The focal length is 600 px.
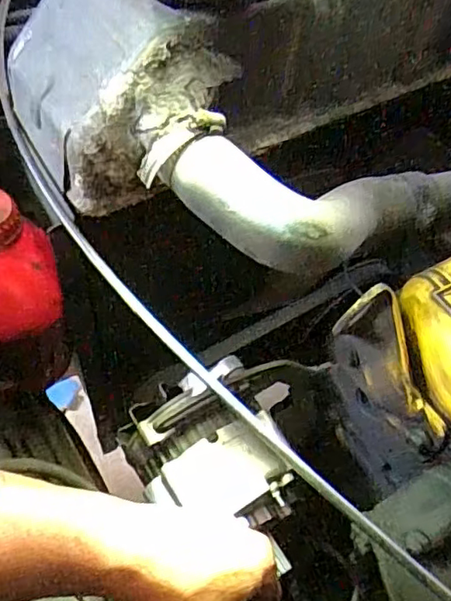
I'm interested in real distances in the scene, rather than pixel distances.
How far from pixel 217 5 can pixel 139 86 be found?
0.069 m

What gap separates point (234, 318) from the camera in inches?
23.37

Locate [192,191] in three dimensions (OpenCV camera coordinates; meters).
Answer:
(-0.020, -0.069, 0.380)

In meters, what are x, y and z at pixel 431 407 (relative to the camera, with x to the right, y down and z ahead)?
(0.154, 0.080, 0.439)

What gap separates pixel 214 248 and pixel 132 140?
0.170 m

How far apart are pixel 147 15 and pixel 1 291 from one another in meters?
0.220

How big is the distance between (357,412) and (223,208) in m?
0.258

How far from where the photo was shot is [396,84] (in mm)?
522

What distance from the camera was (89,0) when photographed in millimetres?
402

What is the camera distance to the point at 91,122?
0.384m

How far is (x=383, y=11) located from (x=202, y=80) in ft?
0.532

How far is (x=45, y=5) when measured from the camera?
41.9 centimetres

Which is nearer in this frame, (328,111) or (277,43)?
(277,43)

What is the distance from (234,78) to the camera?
42.2 cm

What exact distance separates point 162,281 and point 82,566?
1.000 ft

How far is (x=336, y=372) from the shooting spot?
54.2 cm

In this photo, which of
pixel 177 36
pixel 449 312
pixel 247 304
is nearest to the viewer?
pixel 177 36

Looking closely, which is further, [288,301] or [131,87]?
[288,301]

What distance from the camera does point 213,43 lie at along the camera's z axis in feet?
1.275

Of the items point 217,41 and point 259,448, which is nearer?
point 217,41

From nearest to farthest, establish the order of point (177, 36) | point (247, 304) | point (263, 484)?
point (177, 36) < point (263, 484) < point (247, 304)

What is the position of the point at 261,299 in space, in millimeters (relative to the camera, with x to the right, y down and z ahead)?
(35, -1, 587)

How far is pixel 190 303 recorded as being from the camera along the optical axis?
579 millimetres
